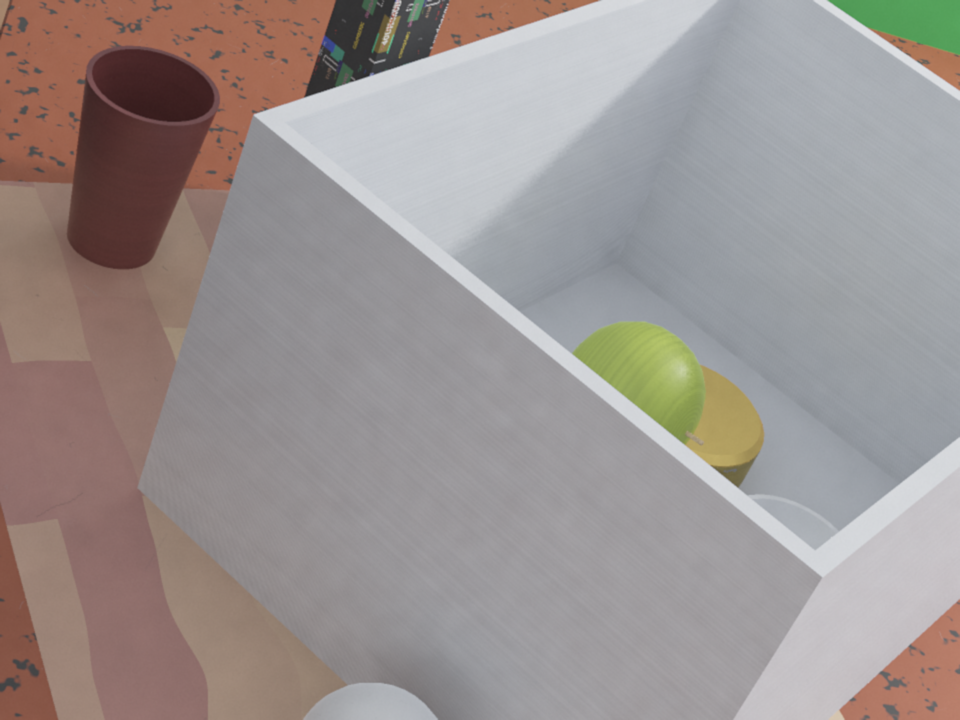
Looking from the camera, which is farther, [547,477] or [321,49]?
[321,49]

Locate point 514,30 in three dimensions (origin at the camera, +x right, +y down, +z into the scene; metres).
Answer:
(0.016, -0.157, 0.949)

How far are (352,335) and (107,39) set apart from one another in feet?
1.597

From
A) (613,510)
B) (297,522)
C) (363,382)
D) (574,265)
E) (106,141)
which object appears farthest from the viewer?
(574,265)

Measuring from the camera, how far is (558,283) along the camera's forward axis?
1177 millimetres

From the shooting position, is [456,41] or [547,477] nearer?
[547,477]

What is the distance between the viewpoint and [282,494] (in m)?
0.887

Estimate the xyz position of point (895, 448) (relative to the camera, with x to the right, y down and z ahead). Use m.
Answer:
(0.239, 0.051, 1.146)

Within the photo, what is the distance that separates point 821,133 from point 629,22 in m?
0.151

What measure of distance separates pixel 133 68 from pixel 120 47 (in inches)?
0.58

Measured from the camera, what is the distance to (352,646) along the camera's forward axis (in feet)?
2.923

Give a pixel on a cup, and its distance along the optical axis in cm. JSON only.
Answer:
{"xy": [135, 151], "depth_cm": 101.3}

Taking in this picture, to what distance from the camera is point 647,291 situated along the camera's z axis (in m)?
1.217

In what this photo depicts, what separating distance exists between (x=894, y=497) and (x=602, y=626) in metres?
0.125

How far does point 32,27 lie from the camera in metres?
1.221

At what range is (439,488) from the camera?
824 millimetres

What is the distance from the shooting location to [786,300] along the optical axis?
116.0 cm

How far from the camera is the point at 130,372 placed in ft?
3.322
